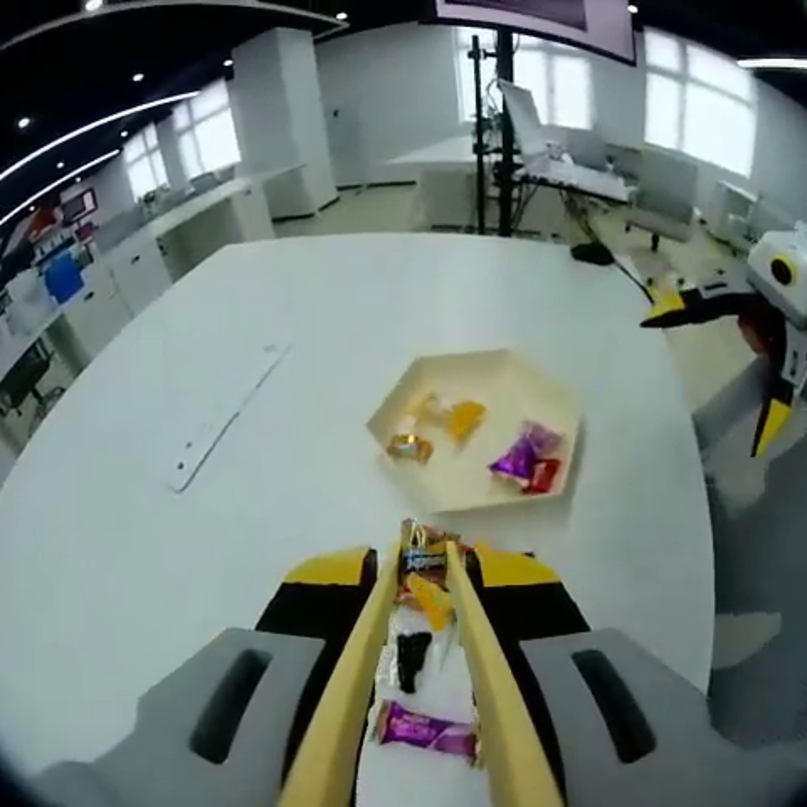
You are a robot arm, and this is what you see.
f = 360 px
Q: The camera defines the axes x forward, y left, z up. What's the position of the small snack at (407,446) relative to it in centimeters?
A: (34.8, 1.0, -4.7)
